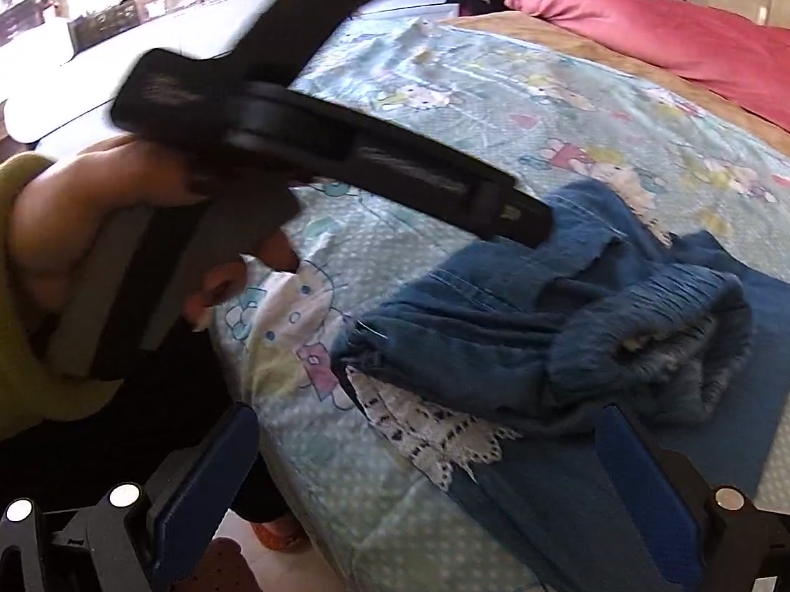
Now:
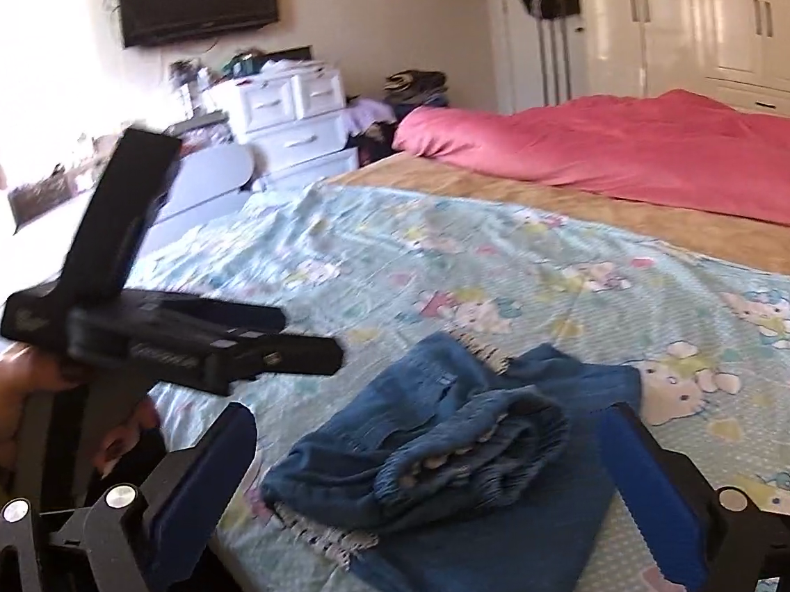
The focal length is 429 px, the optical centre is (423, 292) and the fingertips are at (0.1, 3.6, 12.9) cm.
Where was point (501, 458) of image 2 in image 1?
[694, 356]
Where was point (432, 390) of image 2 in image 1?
[596, 244]
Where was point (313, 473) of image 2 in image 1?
[448, 318]
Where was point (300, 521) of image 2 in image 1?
[385, 401]
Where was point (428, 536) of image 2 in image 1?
[571, 454]
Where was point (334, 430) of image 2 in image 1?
[454, 274]
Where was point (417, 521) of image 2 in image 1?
[576, 426]
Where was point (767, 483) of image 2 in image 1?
out of view
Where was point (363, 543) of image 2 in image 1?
[479, 453]
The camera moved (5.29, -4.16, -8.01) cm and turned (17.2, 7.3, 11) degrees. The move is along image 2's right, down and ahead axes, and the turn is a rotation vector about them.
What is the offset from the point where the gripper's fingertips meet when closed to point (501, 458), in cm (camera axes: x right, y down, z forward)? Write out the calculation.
Same point in image 1: (694, 356)
Lens distortion: too large to triangulate
Estimated depth ≈ 23.1 cm
Right of the camera ≈ 4.5 cm
Down from the camera ≈ 9.6 cm
From the fingertips = (right, down, depth) - fingertips = (4.5, 9.6, 23.1) - (0.1, 3.6, 12.9) = (4.4, 6.0, 10.2) cm
Is that point where the fingertips would close? no
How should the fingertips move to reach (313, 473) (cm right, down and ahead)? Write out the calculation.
Same point in image 1: (448, 318)
Lens distortion: too large to triangulate
Estimated depth ≈ 23.4 cm
Right of the camera ≈ -6.6 cm
Down from the camera ≈ 10.9 cm
From the fingertips = (right, down, depth) - fingertips = (-6.6, 10.9, 23.4) - (0.1, 3.6, 12.9) = (-6.7, 7.3, 10.5) cm
Is that point where the fingertips would close? no
